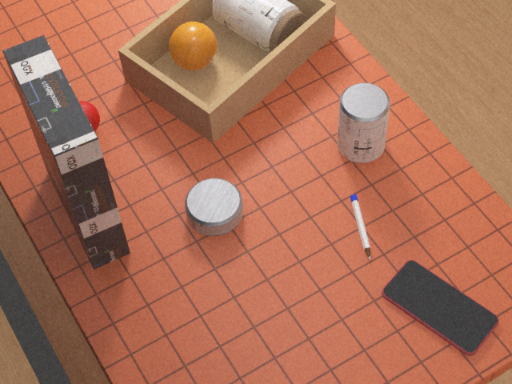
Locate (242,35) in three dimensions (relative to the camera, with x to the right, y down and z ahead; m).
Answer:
(-0.023, -0.258, 1.610)

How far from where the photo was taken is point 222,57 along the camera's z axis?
5.336 feet

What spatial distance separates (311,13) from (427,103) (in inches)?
39.11

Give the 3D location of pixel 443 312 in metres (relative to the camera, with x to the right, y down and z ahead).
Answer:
(0.258, 0.166, 1.343)

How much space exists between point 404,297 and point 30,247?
49.13 inches

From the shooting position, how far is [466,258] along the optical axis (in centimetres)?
139.9

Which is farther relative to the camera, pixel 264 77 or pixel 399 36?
pixel 399 36

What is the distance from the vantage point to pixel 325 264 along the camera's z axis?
4.598 ft

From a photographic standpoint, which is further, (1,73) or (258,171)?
(1,73)

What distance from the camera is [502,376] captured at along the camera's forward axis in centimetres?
212.6

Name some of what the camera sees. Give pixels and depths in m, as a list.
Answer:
- jar [260,20]: 1.564 m
- can [362,122]: 1.411 m

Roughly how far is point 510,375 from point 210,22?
3.415ft

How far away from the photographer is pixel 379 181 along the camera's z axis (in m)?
1.479

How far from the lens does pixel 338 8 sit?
9.058ft

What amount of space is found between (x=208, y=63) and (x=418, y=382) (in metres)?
0.621

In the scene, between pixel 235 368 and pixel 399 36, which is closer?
pixel 235 368

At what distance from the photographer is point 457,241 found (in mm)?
1415

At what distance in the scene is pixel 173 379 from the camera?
1311 millimetres
